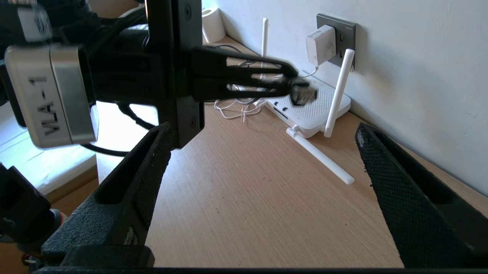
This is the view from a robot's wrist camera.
Sorting the image centre and the wall socket by x descending, which comes first, the centre or the object?
Answer:
The object
With y growing downward, would a filter keeping objects whose y is smaller than the y of the router keep the wall socket?
Answer:
Yes
Suppose two grippers wait at opposite side edges of the image. Which one, left or right, has the shorter reach to the fallen antenna?
Answer:
Right
